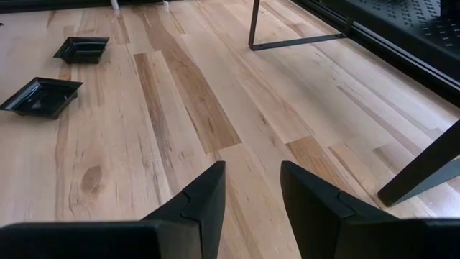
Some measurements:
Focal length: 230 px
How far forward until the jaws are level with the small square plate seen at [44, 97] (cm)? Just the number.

18.3

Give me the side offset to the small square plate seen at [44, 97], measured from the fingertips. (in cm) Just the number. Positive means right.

-24.6

